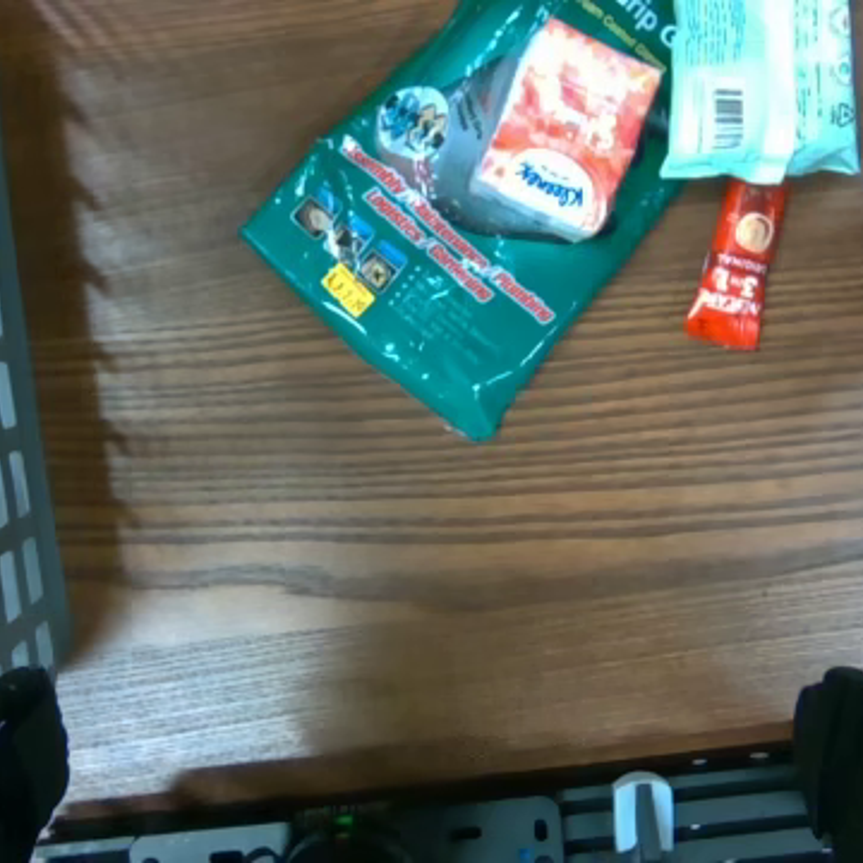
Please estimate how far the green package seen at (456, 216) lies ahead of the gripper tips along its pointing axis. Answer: 26.2 cm
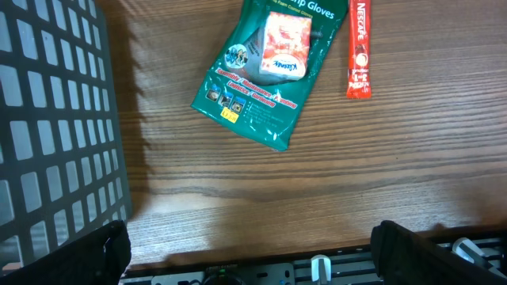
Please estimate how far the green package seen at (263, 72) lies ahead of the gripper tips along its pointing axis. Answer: 25.6 cm
